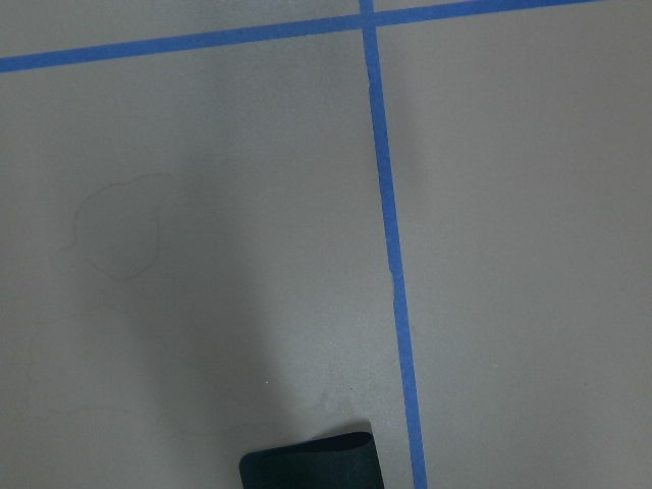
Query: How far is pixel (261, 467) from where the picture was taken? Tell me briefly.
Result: Close to 13.8 inches.
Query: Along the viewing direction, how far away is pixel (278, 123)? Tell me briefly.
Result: Roughly 13.3 inches from the viewpoint.
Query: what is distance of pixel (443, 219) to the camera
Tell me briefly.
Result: Maybe 13.6 inches.
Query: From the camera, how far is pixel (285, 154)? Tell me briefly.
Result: Estimated at 13.4 inches.
